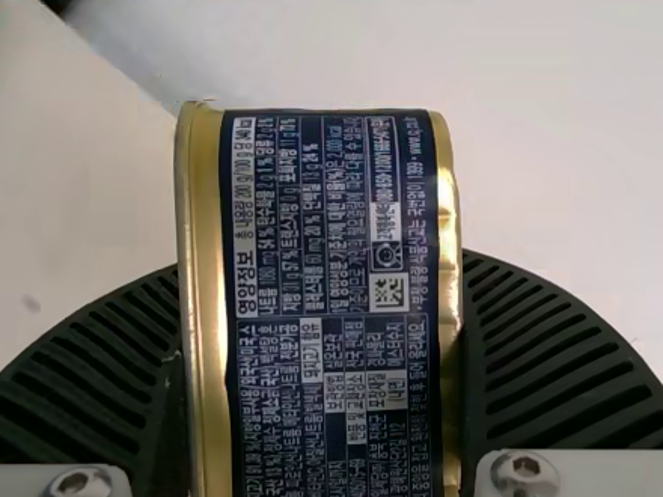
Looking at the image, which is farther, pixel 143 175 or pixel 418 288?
pixel 143 175

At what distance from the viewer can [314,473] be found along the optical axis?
0.10 m

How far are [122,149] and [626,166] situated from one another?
0.46 meters

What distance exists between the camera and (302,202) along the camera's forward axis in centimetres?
10.1

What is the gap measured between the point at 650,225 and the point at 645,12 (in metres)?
0.24

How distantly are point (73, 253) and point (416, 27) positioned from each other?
0.32m

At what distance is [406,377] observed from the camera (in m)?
0.10

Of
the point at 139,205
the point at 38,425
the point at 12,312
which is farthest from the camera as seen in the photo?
the point at 139,205

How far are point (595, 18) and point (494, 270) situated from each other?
43.5 cm

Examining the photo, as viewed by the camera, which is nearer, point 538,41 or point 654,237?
point 538,41

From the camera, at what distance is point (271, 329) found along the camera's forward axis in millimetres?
100

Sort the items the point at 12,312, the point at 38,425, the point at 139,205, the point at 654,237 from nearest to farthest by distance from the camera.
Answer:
the point at 38,425 → the point at 12,312 → the point at 139,205 → the point at 654,237

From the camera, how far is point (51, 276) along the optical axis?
401 millimetres

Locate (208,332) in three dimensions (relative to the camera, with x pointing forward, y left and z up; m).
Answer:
(0.100, 0.020, -0.014)

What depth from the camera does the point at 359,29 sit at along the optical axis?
49.2cm

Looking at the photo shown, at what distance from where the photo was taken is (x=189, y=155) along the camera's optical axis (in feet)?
0.33

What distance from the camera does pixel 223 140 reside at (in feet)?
0.33

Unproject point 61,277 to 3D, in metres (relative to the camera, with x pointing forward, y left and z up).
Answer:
(0.406, 0.180, -0.020)

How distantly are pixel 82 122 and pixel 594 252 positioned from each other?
52.0cm

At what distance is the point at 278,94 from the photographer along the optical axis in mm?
543

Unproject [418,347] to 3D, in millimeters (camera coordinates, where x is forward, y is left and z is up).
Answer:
(101, -15, -17)

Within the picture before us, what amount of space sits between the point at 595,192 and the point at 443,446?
1.815ft
